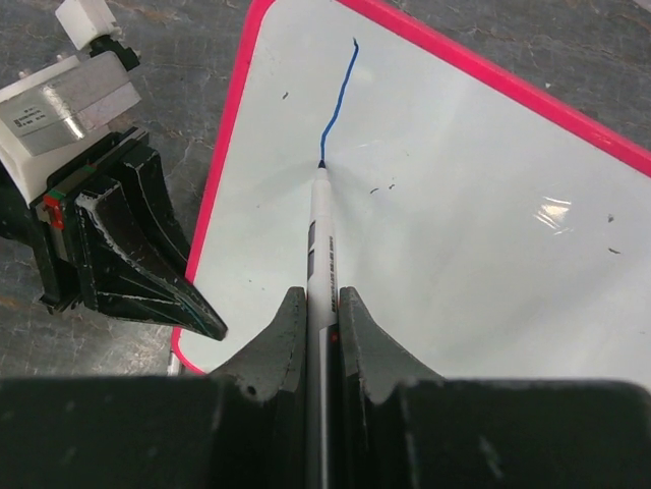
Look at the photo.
Of pixel [36, 121] and pixel [142, 155], the one nearer the lens is pixel [36, 121].
The vector from pixel [36, 121] to pixel [253, 192] has a length of 91 millimetres.
From where the picture was taken, pixel [435, 238] is about 189 millimetres away.
Between pixel [175, 408] and pixel [69, 367], the distance is 372 millimetres.
Looking through the camera, pixel [406, 86] is about 157 millimetres away.
From the lens, pixel [69, 367] is about 341 millimetres away.
